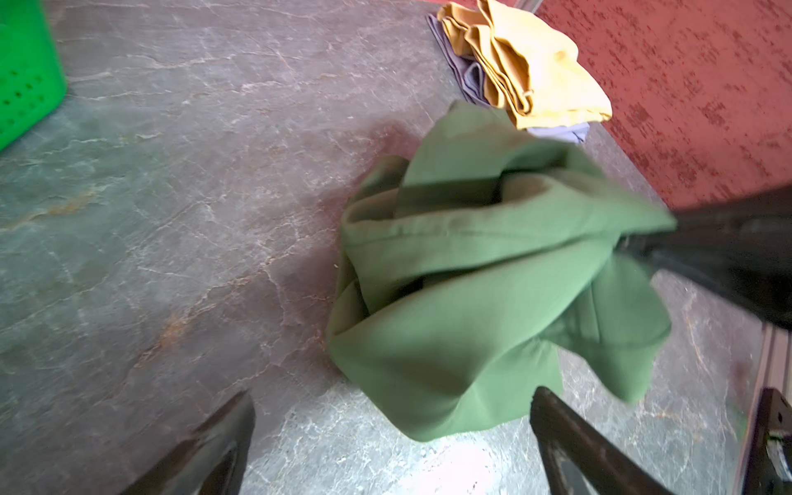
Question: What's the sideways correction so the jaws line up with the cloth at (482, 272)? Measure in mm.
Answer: right 36 millimetres

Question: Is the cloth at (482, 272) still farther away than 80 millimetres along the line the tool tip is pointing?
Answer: no

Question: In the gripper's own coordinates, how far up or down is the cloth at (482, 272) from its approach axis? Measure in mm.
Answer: up 29 millimetres

